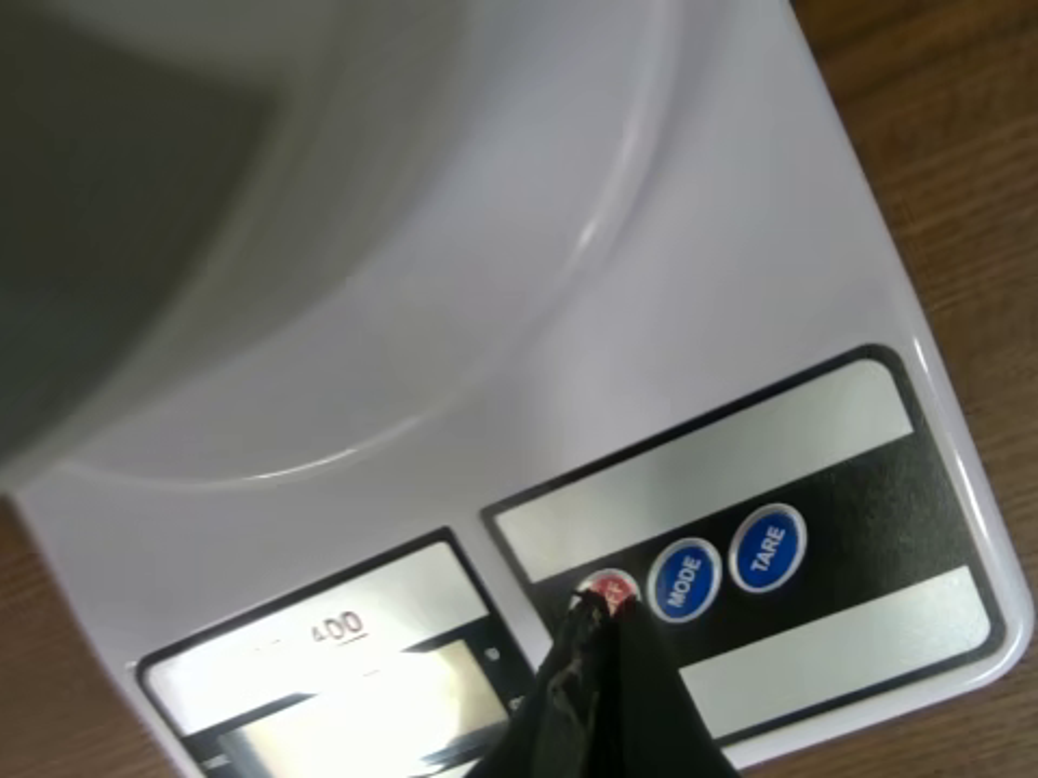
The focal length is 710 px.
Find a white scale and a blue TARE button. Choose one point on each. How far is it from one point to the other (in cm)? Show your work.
White scale: at (662, 431), depth ≈ 10.7 cm
Blue TARE button: at (764, 552), depth ≈ 11.0 cm
Gap across the image ≈ 2.5 cm
Depth gap = 11.0 − 10.7 = 0.3 cm
Total distance = √(gap across the image² + depth gap²) = √(2.5² + 0.3²) = 2.5 cm
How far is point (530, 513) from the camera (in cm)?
11.2
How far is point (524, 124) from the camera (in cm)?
9.4
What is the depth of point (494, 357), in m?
0.10
